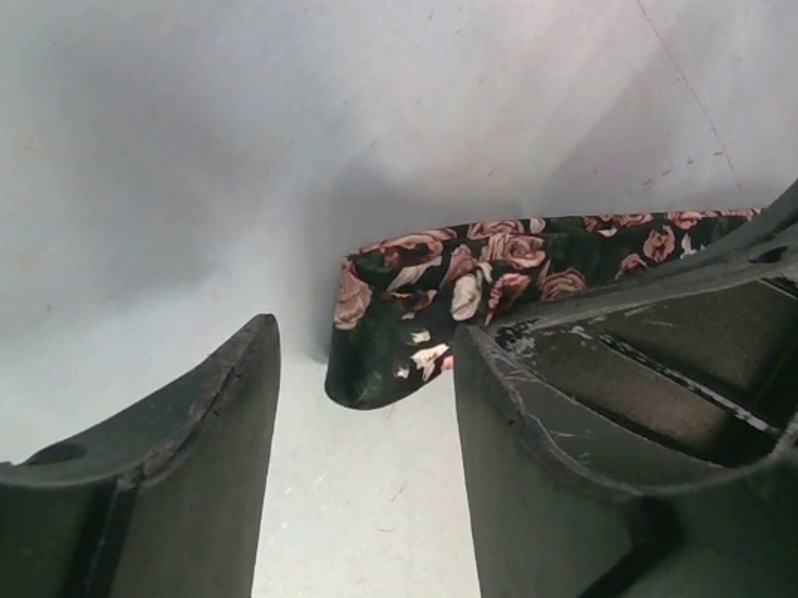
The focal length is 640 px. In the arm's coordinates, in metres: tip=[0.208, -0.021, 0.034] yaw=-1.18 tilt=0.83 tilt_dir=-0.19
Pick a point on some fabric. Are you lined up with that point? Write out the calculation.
Fabric: pixel (439, 278)
Where the gripper would land, going straight down: (303, 308)
Error right in the picture ≈ 0.035 m
Error up in the picture ≈ 0.007 m
Picture right, in the arm's axes = (cos(yaw), sin(yaw)) = (cos(-1.18), sin(-1.18)) = (0.381, -0.925)
Picture up, in the arm's axes = (-sin(yaw), cos(yaw)) = (0.925, 0.381)
Move = error right × picture right + error up × picture up = 0.035 × (0.381, -0.925) + 0.007 × (0.925, 0.381) = (0.020, -0.030) m
Goal = tip + move = (0.208, -0.021) + (0.020, -0.030) = (0.228, -0.051) m
Distance to move = √(0.020² + (-0.030)²) = 0.036 m
Lined up (within 0.02 m)? 0.036 ≥ 0.02, so no
